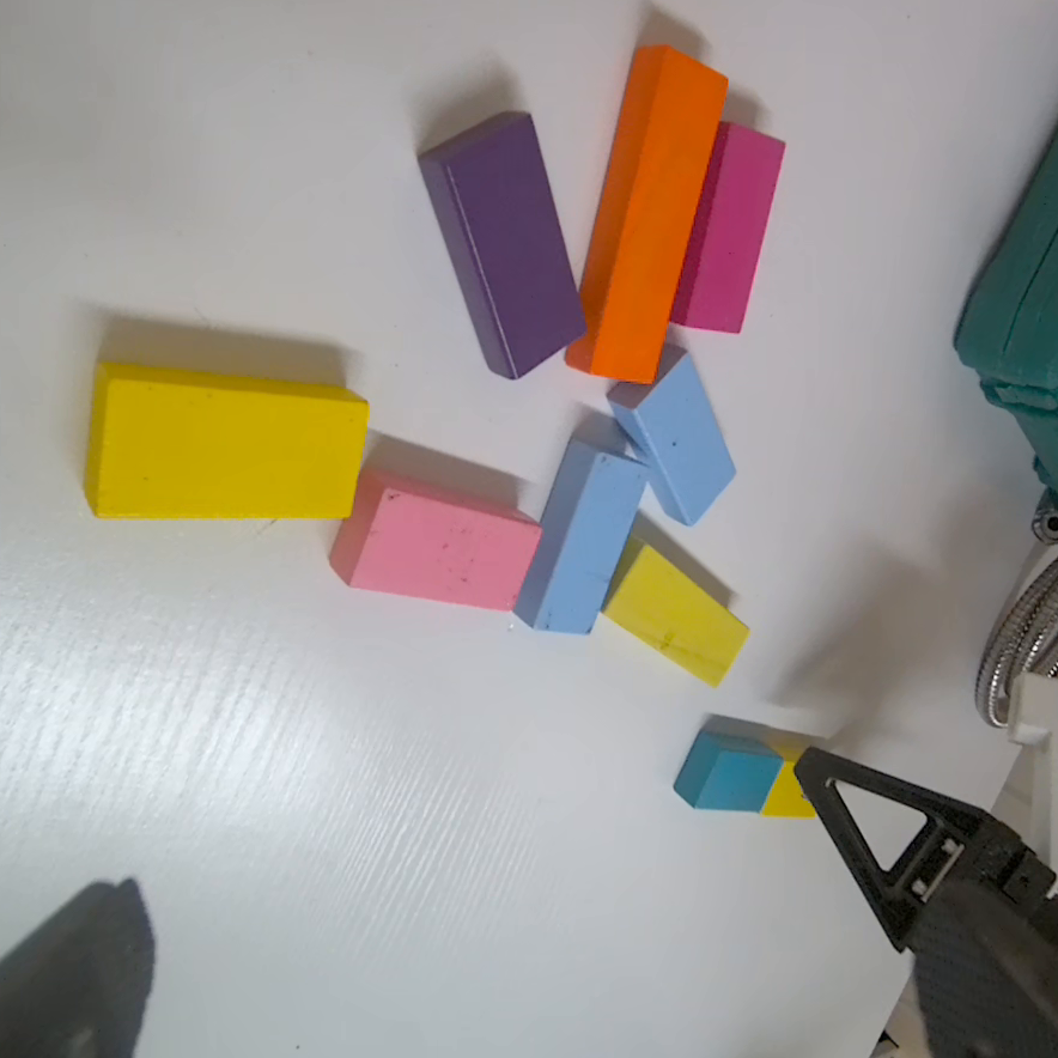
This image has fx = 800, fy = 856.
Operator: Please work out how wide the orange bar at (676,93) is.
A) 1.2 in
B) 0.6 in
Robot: A)
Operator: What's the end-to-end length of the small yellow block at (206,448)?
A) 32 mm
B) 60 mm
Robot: B)
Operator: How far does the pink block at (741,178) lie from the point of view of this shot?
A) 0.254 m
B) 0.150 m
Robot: A)
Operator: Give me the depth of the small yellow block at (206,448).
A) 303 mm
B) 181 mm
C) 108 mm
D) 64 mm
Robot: B)
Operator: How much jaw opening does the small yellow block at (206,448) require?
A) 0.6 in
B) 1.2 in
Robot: B)
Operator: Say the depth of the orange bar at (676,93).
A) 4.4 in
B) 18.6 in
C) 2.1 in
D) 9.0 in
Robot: D)
